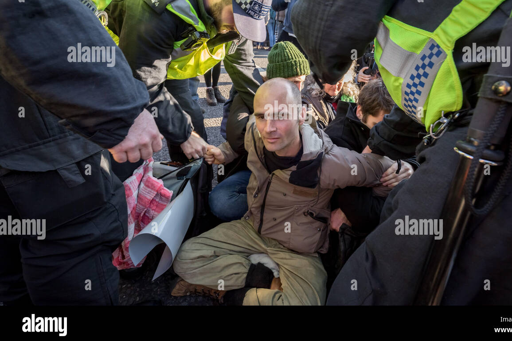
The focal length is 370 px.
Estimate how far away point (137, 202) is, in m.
1.279
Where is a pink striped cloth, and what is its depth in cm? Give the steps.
Location: (140, 208)
Edge pixels: (121, 269), (153, 160)
Size in pixels = sqrt((153 - 121)^2 + (269 - 160)^2) = 114 px
True size: about 39.1 cm
Distance from the camera = focal length * true size / size in pixels = 370 * 39.1 / 114 = 126.9 cm
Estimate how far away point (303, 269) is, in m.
1.230
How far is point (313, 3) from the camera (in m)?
0.740
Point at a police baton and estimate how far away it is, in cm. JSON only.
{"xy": [488, 134], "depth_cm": 59.7}
